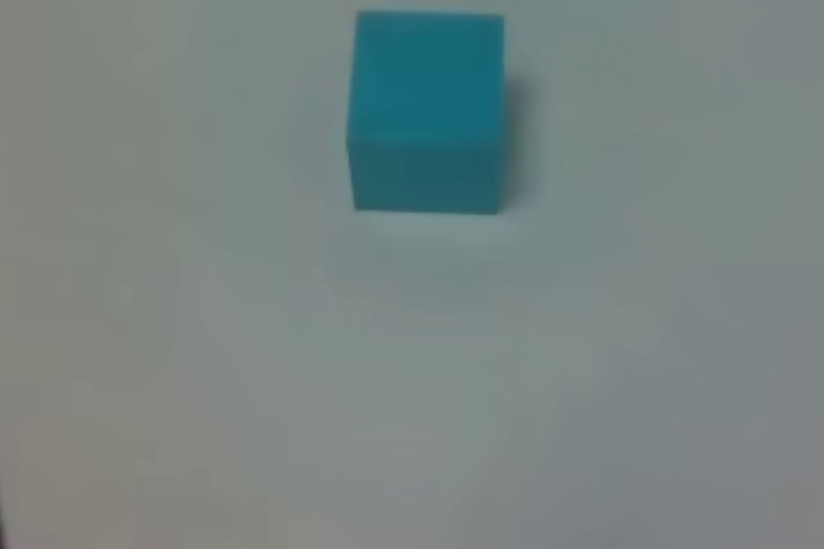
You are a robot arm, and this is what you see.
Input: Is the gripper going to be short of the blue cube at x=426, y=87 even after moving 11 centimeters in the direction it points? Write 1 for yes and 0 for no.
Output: 1
